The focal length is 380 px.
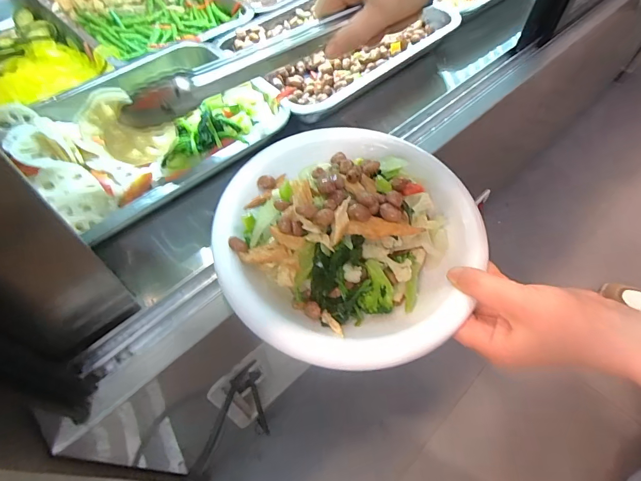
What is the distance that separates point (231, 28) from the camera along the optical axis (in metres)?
0.495

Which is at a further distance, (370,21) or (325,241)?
(370,21)

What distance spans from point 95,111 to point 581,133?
1.146 metres

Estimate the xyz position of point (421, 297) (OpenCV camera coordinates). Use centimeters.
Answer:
(7.7, 4.3, 29.3)

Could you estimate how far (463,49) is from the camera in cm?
57.2

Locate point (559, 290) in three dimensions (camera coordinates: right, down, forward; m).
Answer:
(0.155, 0.032, 0.248)

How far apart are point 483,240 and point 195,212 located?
10.82 inches

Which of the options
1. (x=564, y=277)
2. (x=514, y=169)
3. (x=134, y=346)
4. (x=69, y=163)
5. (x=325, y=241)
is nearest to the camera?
(x=325, y=241)

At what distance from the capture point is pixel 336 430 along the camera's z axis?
63.8 cm

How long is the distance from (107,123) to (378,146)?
245 millimetres

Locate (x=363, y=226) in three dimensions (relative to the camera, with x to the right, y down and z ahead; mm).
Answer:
(30, -10, 273)

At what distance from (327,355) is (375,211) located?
4.20 inches

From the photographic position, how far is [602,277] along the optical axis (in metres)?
0.803

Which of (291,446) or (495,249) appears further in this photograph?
(495,249)

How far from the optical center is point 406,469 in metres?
0.603

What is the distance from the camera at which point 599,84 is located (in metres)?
1.076

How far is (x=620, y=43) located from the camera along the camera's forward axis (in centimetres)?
102.1

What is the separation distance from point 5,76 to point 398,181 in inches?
19.22

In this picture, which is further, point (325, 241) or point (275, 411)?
point (275, 411)

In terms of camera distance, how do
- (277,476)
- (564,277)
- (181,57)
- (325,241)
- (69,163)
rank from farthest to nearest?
1. (564,277)
2. (277,476)
3. (181,57)
4. (69,163)
5. (325,241)

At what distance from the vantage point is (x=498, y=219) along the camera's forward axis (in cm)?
84.2

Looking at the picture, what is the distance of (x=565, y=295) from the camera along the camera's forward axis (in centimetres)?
24.6

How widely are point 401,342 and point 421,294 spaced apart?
50 mm
